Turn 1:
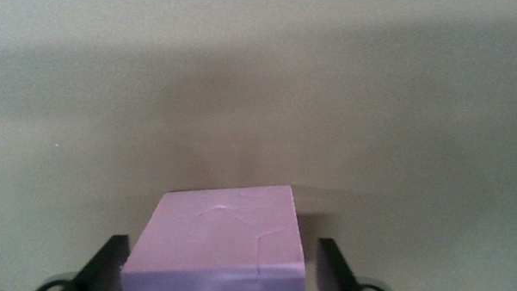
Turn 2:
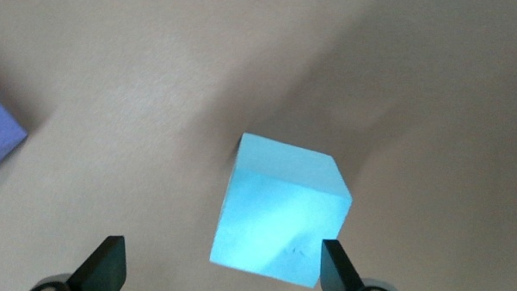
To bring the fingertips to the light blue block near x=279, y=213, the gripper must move 28 millimeters to the right, 19 millimeters up and 8 millimeters forward.
